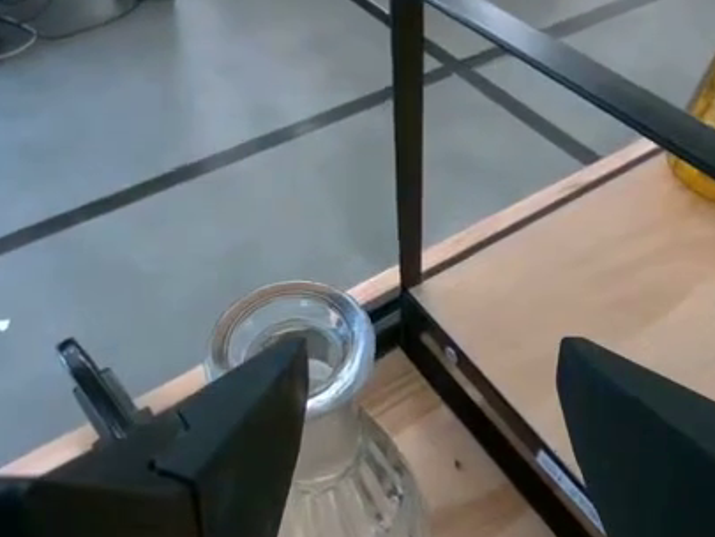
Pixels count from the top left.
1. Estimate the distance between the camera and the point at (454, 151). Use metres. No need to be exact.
1.7 metres
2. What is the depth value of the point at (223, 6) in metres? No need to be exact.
2.5 metres
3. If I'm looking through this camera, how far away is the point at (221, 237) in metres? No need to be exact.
1.5 metres
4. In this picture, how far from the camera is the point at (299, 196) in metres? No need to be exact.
1.6 metres
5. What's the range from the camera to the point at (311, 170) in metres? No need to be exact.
1.7 metres
